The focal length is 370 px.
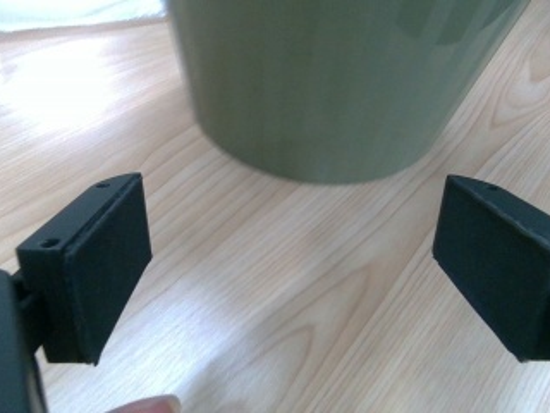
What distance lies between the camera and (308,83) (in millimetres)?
149

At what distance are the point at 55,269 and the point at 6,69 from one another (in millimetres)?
252

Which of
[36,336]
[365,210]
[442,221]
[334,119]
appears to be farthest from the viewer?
[365,210]

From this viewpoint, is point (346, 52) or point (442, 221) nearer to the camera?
point (442, 221)

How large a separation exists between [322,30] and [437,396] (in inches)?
5.54

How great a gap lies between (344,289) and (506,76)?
0.22 meters

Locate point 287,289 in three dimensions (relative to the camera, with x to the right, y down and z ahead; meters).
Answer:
(0.006, 0.036, 0.163)

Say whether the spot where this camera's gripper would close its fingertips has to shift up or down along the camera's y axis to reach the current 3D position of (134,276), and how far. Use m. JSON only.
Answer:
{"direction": "down", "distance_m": 0.022}

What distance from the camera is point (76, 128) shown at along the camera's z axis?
217mm

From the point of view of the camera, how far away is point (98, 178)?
0.20 m

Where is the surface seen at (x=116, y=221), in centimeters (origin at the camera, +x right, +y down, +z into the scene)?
(-3.6, 0.3, 8.3)

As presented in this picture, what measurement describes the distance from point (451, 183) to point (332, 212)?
94mm

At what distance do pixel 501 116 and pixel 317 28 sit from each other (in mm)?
174

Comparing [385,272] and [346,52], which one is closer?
[346,52]

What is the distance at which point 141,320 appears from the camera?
15.1 centimetres

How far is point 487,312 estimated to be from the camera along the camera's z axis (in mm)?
86

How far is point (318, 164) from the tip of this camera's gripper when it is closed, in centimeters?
8.1

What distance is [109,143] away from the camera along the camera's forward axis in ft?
0.69

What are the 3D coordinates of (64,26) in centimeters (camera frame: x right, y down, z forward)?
(-16.2, -13.9, 28.4)

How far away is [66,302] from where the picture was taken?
69 mm

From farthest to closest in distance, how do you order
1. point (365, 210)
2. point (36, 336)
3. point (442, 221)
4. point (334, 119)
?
point (365, 210) > point (334, 119) > point (442, 221) > point (36, 336)

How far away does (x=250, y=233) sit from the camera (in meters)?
0.18

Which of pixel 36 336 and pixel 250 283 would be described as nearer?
pixel 36 336

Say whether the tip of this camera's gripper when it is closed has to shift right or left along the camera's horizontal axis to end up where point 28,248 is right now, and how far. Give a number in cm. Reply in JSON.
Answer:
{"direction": "left", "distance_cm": 4.8}

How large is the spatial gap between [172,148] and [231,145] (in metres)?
0.04

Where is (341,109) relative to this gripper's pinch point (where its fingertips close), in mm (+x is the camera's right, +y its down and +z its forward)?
(24, -36, 49)

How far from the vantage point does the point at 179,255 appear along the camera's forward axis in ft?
0.56
